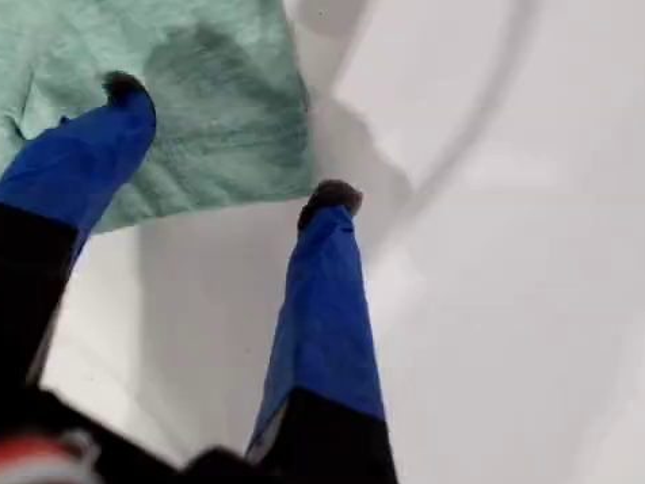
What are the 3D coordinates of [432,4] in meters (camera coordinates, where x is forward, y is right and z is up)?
(0.188, 0.031, 0.067)

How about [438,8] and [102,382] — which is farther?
[102,382]

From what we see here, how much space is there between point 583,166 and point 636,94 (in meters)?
0.024

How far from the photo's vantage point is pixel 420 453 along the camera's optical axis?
0.257m

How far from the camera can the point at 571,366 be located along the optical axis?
0.752 ft

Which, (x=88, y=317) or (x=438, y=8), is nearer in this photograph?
(x=438, y=8)

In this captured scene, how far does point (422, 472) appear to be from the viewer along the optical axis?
260 millimetres

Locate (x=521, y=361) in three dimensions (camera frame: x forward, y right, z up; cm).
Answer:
(23.2, 6.8, -4.1)

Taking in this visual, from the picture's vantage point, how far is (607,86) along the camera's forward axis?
18.9cm

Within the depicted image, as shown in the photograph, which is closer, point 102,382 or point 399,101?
point 399,101

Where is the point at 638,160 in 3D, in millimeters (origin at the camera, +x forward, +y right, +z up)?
(196, 91, 23)

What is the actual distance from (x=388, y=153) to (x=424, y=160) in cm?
1.1

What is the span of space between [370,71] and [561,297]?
9.6cm

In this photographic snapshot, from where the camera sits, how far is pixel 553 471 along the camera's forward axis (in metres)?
0.248

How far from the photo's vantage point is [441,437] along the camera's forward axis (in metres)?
0.252

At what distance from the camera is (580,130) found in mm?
195

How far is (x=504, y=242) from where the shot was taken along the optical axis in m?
0.214

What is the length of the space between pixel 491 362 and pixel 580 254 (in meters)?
0.050

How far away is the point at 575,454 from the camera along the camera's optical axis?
0.244m

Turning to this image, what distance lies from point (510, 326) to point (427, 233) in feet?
0.143
